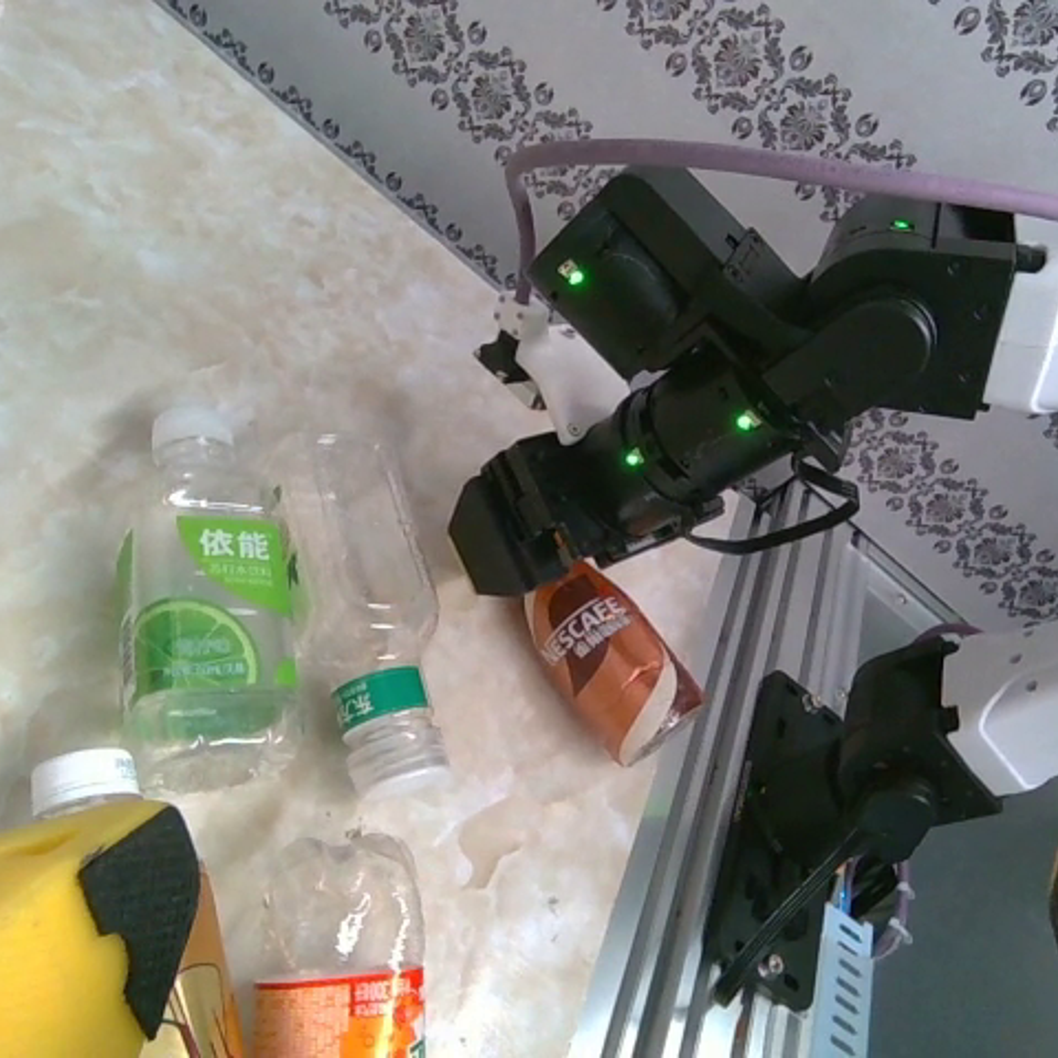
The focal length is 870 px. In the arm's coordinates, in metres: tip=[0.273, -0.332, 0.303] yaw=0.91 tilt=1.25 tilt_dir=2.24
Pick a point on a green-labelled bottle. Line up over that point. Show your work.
Green-labelled bottle: at (208, 629)
Spot straight below the gripper: below the picture
Offset right in the picture ≈ -0.026 m
Offset up in the picture ≈ 0.146 m
Picture right, in the arm's axes = (cos(yaw), sin(yaw)) = (cos(0.91), sin(0.91)) = (0.614, 0.790)
Picture up, in the arm's axes = (-sin(yaw), cos(yaw)) = (-0.790, 0.614)
Move = offset right * picture right + offset up * picture up = -0.026 * (0.614, 0.790) + 0.146 * (-0.790, 0.614) = (-0.131, 0.069) m
Target = tip + move = (0.273, -0.332) + (-0.131, 0.069) = (0.142, -0.263) m
Distance to move = sqrt((-0.131)^2 + 0.069^2) = 0.148 m
Lined up before moving (within 0.02 m)? 0.148 >= 0.02, so no
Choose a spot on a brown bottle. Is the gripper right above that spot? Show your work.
Brown bottle: at (613, 662)
Spot straight below the gripper: below the picture
Offset right in the picture ≈ 0.158 m
Offset up in the picture ≈ 0.205 m
Picture right, in the arm's axes = (cos(yaw), sin(yaw)) = (cos(0.91), sin(0.91)) = (0.614, 0.790)
Picture up, in the arm's axes = (-sin(yaw), cos(yaw)) = (-0.790, 0.614)
Move = offset right * picture right + offset up * picture up = 0.158 * (0.614, 0.790) + 0.205 * (-0.790, 0.614) = (-0.065, 0.251) m
Target = tip + move = (0.273, -0.332) + (-0.065, 0.251) = (0.208, -0.081) m
Distance to move = sqrt((-0.065)^2 + 0.251^2) = 0.259 m
Lined up (within 0.02 m)? 0.259 >= 0.02, so no
